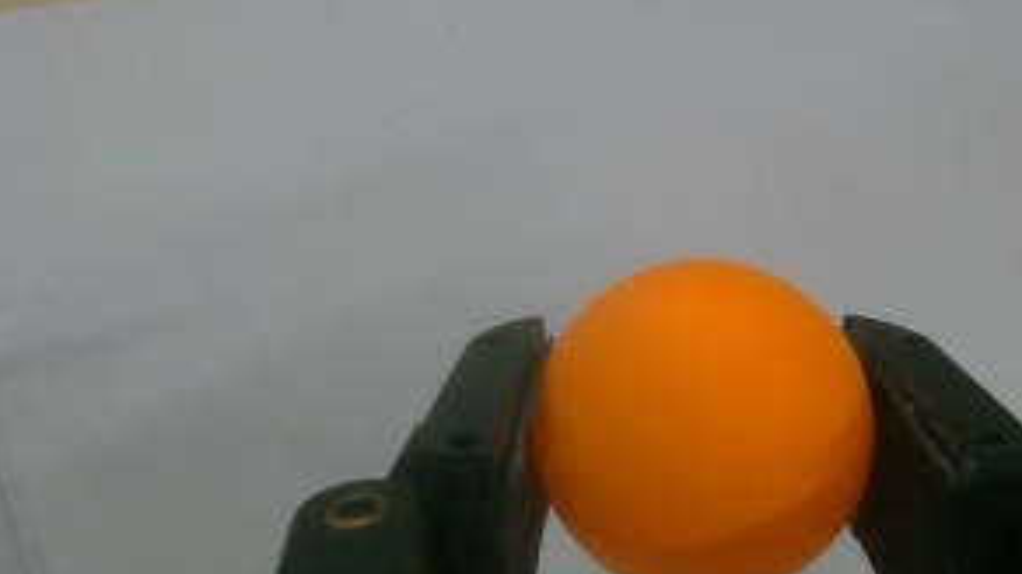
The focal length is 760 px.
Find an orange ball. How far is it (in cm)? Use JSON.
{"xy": [705, 414], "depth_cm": 6.9}
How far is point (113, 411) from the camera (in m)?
0.175
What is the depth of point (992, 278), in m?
0.262
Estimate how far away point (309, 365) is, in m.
0.191
